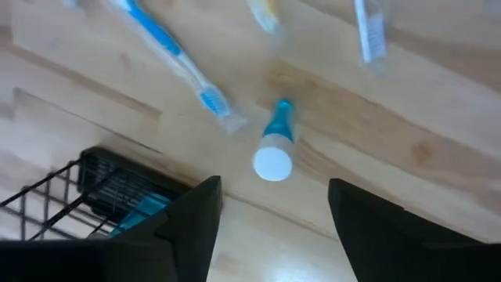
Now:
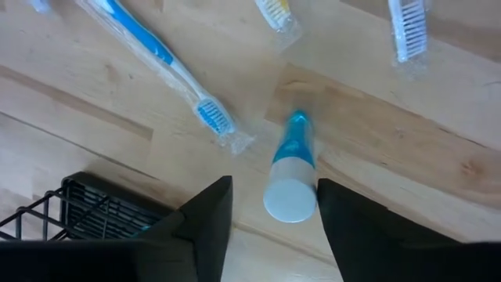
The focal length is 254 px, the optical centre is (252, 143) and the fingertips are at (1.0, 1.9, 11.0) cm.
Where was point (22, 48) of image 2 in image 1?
[48, 37]
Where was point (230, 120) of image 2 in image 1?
[227, 104]
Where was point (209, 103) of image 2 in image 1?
[210, 90]
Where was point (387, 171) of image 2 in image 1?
[355, 150]
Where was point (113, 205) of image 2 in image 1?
[123, 175]
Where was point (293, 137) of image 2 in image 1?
[278, 118]
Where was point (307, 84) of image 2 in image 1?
[291, 77]
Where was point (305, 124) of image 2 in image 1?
[289, 109]
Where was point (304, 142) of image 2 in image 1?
[287, 122]
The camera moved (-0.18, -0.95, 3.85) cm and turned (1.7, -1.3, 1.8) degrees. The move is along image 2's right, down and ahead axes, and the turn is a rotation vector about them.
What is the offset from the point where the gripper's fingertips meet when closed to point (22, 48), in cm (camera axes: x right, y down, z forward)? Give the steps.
Same point in image 1: (48, 37)
Lens distortion: small
Without the rotation = (48, 37) rotated by (-1.7, 1.3, -1.8) degrees = (57, 54)
Shift in x = 57 - 22 = 35 px
Pixels from centre = 57 - 252 = -195 px
Depth = (focal length * move right - pixels from centre * move ahead) / shift = (254 * (-0.18) - (-195) * 3.85) / 35 = (-45.72 - (-750.75)) / 35 = 705.03 / 35 = 20.1 cm
Right of the camera ≈ -18.5 cm
Down from the camera ≈ -7.6 cm
From the fingertips = (right, down, depth) - fingertips = (-18.5, -7.6, 20.1) - (1.0, 1.9, 11.0) = (-19.5, -9.5, 9.1) cm
Between the fingers? no
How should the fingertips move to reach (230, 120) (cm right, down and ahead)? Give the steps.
Same point in image 1: (227, 104)
Lens distortion: small
Without the rotation = (227, 104) rotated by (-1.7, 1.3, -1.8) degrees = (232, 112)
Shift in y = 112 - 120 = -8 px, too small to triangulate
Estimated depth ≈ 19.0 cm
Right of the camera = (x - centre x) * depth / focal length = (230 - 252) * 19.0 / 254 = -1.6 cm
Down from the camera = (y - centre y) * depth / focal length = (120 - 143) * 19.0 / 254 = -1.7 cm
From the fingertips = (right, down, depth) - fingertips = (-1.6, -1.7, 19.0) - (1.0, 1.9, 11.0) = (-2.6, -3.6, 8.0) cm
Between the fingers? no
